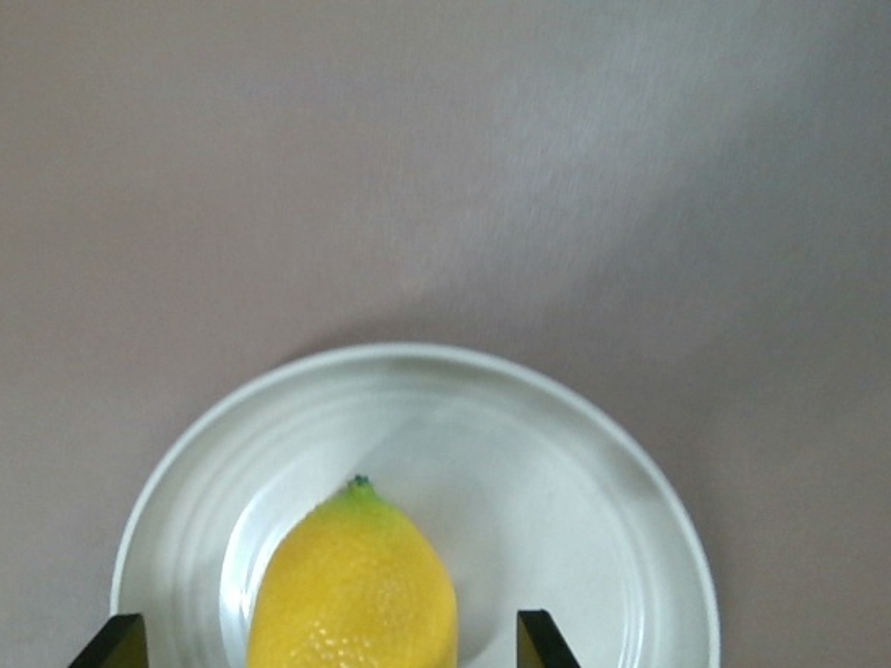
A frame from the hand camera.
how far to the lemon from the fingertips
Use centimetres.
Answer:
1.3cm
